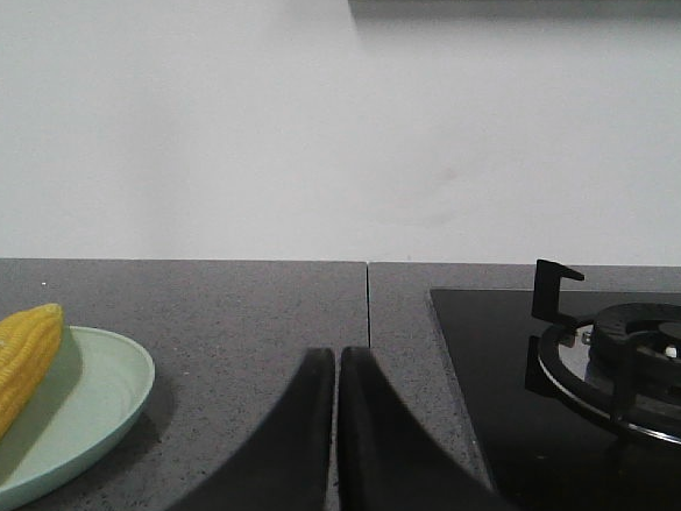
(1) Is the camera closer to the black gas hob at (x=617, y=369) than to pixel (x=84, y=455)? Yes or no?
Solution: no
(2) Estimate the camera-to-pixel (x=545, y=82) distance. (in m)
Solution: 0.587
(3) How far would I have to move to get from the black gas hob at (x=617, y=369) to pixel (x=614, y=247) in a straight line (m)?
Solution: 0.328
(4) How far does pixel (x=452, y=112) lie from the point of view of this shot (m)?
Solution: 0.598
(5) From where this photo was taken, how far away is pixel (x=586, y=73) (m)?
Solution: 0.584
